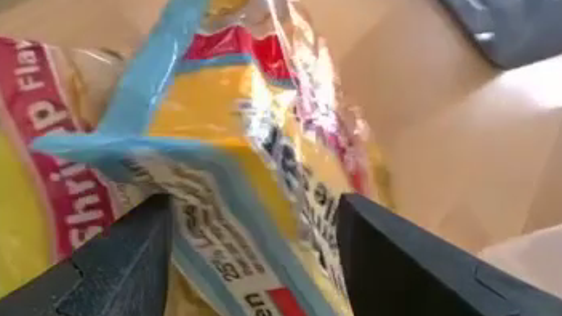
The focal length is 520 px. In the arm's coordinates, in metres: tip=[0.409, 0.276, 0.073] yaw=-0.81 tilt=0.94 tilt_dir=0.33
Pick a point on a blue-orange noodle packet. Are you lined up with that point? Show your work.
Blue-orange noodle packet: pixel (240, 133)
Going straight down, the gripper lands at: (252, 213)
Gap right in the image: about -0.011 m
Gap up in the image: about 0.012 m
Image right, in the arm's axes = (cos(yaw), sin(yaw)) = (cos(-0.81), sin(-0.81)) = (0.689, -0.724)
Image up, in the arm's axes = (-sin(yaw), cos(yaw)) = (0.724, 0.689)
Move = gap right * image right + gap up * image up = -0.011 * (0.689, -0.724) + 0.012 * (0.724, 0.689) = (0.001, 0.016) m
New position = tip + move = (0.409, 0.276) + (0.001, 0.016) = (0.410, 0.292) m
Length of the move = sqrt(0.001^2 + 0.016^2) = 0.016 m
Lined up (within 0.02 m)? 0.016 < 0.02, so yes
